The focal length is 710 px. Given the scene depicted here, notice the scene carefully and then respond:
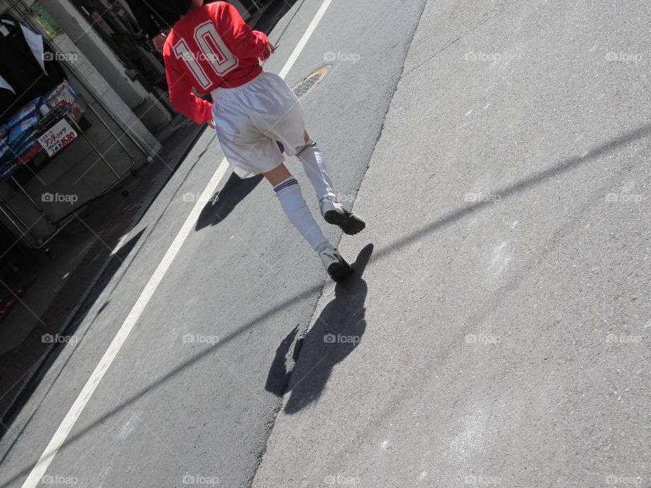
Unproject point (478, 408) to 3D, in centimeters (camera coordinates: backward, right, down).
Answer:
(-343, 74, 79)

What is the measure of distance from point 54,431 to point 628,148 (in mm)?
5106

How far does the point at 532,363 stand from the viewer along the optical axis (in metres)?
3.44

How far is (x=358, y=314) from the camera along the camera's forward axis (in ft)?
15.2

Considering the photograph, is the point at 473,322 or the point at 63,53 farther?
the point at 63,53

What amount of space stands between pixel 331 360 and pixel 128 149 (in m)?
9.46

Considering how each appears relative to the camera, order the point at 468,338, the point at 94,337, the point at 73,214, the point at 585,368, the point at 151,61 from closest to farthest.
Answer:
the point at 585,368 < the point at 468,338 < the point at 94,337 < the point at 73,214 < the point at 151,61

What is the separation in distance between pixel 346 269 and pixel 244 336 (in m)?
0.99

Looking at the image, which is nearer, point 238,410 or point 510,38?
point 238,410

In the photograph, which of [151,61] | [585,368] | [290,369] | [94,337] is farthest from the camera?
[151,61]

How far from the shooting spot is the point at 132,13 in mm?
15307

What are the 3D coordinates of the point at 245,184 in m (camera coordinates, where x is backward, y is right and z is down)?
(-7.91, -0.88, -0.66)

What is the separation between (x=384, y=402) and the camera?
12.8ft

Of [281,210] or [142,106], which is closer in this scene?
[281,210]

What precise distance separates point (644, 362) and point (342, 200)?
3268mm

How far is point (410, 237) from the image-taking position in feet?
16.3

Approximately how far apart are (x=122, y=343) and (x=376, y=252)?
2996 mm

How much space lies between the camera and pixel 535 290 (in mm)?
3796

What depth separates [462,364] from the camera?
146 inches

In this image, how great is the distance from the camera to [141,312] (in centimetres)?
708

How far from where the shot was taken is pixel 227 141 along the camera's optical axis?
5.06 m

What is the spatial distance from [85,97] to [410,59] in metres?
7.07

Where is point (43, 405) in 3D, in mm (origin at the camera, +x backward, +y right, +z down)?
(-6887, -2714, 1550)
